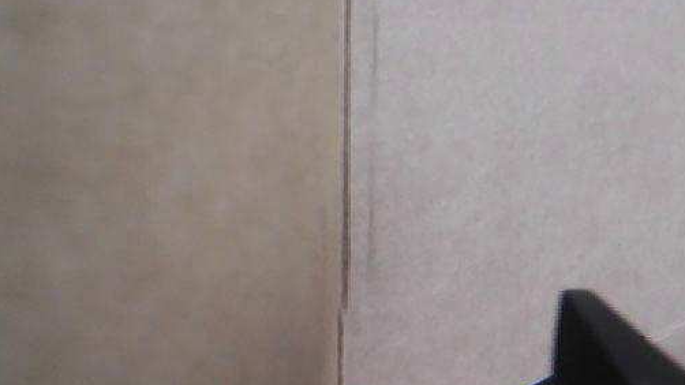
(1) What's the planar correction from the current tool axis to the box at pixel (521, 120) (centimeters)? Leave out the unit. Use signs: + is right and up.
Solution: 3.0, 2.1
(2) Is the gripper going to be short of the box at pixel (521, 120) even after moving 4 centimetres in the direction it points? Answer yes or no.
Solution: Yes.
